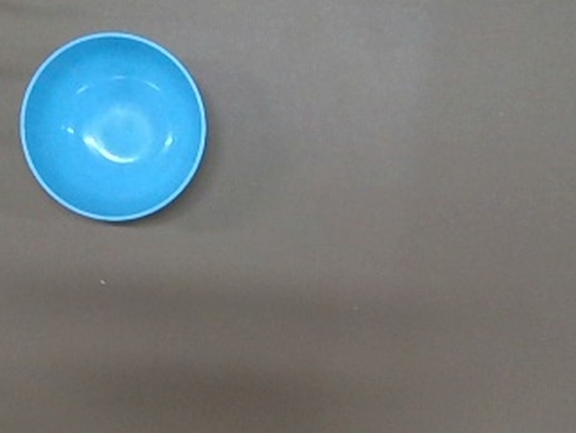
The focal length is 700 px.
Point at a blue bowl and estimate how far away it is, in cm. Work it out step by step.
Location: (112, 121)
Edges: (113, 33), (113, 220)
Apparent span = 220 − 33 = 187 px
True span ≈ 13.7 cm
Depth = focal length × true span ÷ apparent span = 700 × 13.7 ÷ 187 = 51.3 cm
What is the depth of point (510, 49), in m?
0.543
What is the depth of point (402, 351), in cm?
57.0
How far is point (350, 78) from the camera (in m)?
0.547
